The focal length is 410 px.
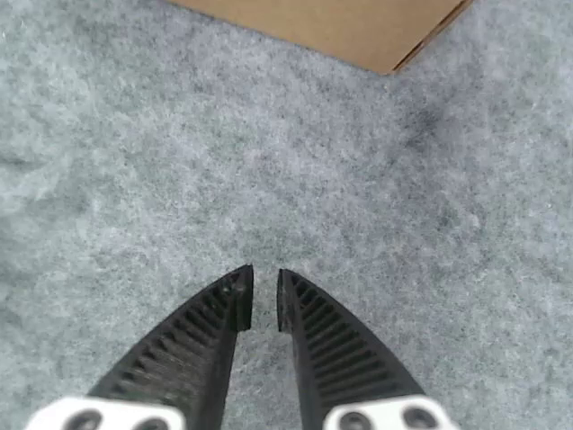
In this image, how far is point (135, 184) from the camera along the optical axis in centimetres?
18.9

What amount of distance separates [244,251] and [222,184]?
3.5cm

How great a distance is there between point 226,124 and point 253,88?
0.024m

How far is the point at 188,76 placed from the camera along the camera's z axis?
199 mm

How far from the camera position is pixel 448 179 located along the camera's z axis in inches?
8.88

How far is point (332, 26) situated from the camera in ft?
0.603

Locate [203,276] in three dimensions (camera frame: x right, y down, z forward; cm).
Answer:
(-3.9, 2.9, 19.2)

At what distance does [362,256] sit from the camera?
0.700 feet

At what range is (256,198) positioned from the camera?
0.204m

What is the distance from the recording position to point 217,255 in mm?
195

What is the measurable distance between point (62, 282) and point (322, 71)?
6.28 inches

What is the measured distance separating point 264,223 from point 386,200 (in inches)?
2.63

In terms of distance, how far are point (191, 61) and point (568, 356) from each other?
0.262m

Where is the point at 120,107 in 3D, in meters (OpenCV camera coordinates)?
(-0.078, -0.051, 0.192)

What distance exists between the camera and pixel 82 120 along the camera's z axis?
0.614ft

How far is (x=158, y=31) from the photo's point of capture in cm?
20.0

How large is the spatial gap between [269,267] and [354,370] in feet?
0.370

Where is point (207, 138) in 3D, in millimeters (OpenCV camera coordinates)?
(-39, -37, 200)
